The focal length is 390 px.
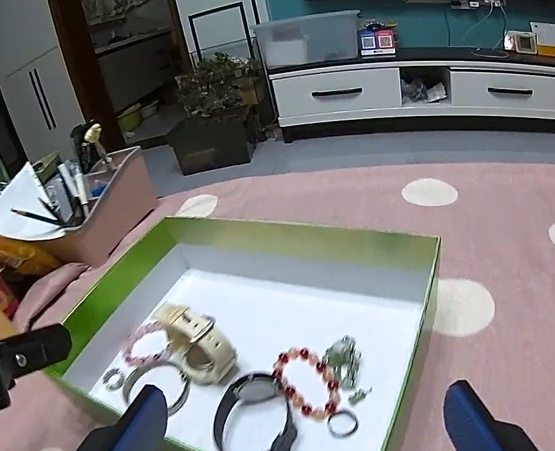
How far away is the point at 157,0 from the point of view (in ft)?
11.217

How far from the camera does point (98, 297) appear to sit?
324 millimetres

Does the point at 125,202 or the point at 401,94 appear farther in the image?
the point at 401,94

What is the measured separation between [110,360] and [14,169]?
3.876 metres

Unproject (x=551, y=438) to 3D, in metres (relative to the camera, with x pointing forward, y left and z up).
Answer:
(0.181, -0.184, -0.137)

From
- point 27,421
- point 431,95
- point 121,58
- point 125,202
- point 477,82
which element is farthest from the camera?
point 121,58

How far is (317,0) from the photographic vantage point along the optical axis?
1.787 m

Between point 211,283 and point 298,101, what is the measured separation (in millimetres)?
1564

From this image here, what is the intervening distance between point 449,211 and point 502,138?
5.024ft

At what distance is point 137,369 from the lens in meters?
0.314

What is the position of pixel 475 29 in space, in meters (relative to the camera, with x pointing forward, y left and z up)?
(1.663, -1.002, 1.081)

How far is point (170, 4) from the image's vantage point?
1.926 meters

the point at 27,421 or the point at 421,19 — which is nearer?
the point at 27,421

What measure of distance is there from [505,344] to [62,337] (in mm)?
306

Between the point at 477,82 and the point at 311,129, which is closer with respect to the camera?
the point at 477,82

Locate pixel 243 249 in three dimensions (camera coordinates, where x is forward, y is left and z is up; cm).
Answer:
(37.3, 3.3, -2.3)

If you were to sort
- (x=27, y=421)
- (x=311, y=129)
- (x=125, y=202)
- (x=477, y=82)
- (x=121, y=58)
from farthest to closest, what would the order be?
1. (x=121, y=58)
2. (x=311, y=129)
3. (x=477, y=82)
4. (x=125, y=202)
5. (x=27, y=421)

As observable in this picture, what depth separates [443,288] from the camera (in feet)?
1.071

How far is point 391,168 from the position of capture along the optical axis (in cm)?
53.4

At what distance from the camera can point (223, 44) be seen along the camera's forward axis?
199.6cm

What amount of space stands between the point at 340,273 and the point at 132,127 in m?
3.233

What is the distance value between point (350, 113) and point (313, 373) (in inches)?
65.90

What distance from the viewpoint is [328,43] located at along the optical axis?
1.663 m
